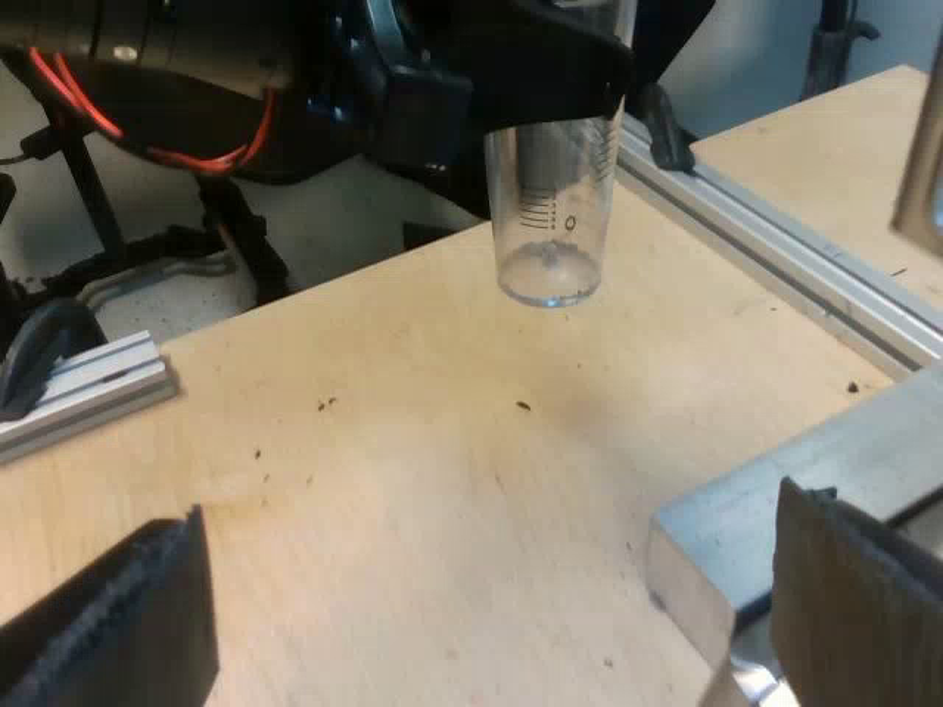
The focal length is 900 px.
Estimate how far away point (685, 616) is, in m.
0.363
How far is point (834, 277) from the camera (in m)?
0.491
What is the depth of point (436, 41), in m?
0.221
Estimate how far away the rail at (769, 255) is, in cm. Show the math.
True size ≈ 4.0 cm
Edges: (755, 279), (793, 220)
Size in the image = sqrt((793 - 755)^2 + (279 - 220)^2) = 70 px
Distance from the camera = focal length * true size / size in the image = 900 * 4.0 / 70 = 51.4 cm
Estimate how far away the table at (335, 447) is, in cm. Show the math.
True size ≈ 36.3 cm
Edges: (59, 447), (768, 447)
Size in the image = 768 - 59 = 709 px
Distance from the camera = focal length * true size / size in the image = 900 * 36.3 / 709 = 46.1 cm
